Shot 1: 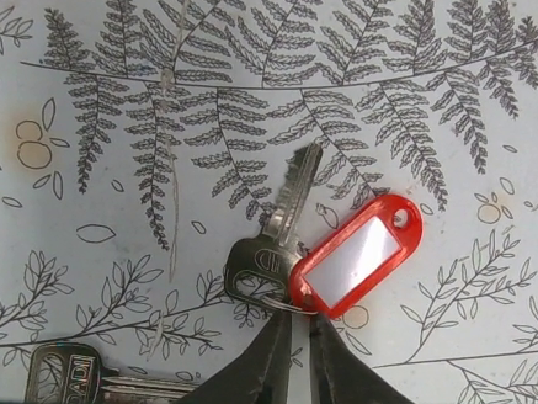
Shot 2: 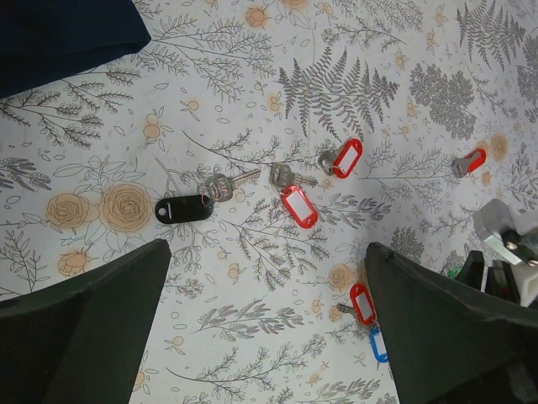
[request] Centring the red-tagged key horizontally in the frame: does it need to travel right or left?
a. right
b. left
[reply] b
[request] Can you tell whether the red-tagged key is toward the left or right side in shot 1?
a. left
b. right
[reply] b
